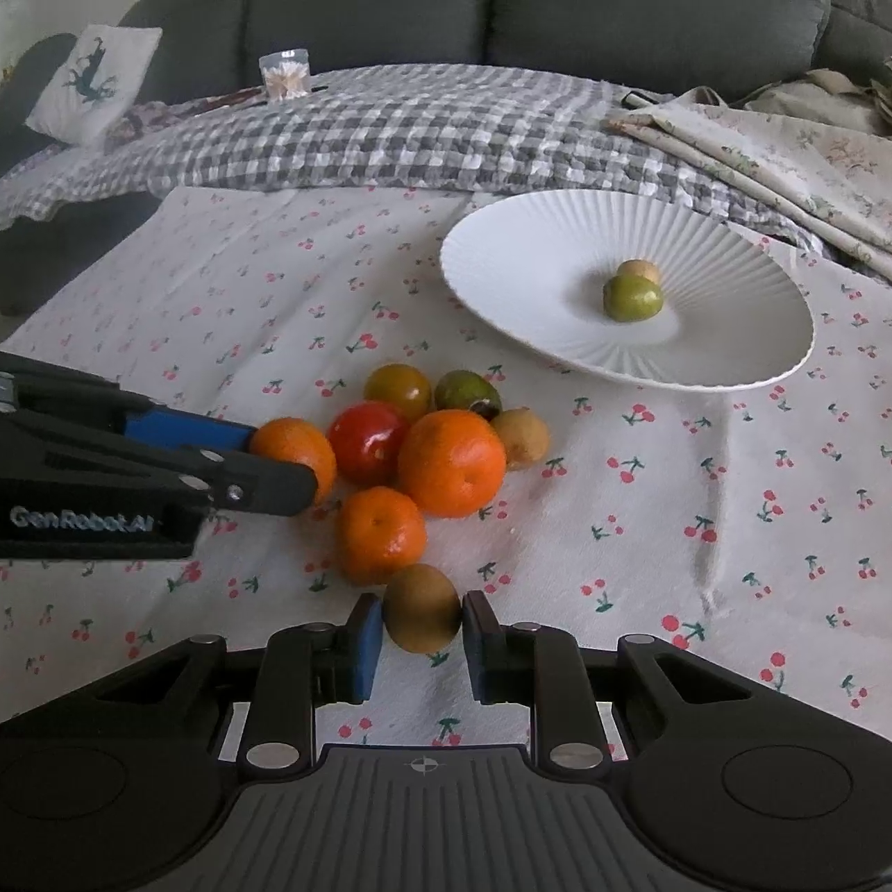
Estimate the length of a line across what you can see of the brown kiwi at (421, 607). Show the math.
True span ≈ 2.5 cm
Edges: (421, 564), (421, 654)
Span in pixels = 654 − 564 = 90 px
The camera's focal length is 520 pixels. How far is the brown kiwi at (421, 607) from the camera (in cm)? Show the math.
Depth = focal length × true span ÷ span in pixels = 520 × 2.5 ÷ 90 = 14.4 cm
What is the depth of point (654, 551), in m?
0.19
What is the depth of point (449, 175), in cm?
39.8
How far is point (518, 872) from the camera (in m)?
0.04
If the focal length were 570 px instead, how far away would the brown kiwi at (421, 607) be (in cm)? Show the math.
Depth = focal length × true span ÷ span in pixels = 570 × 2.5 ÷ 90 = 15.8 cm
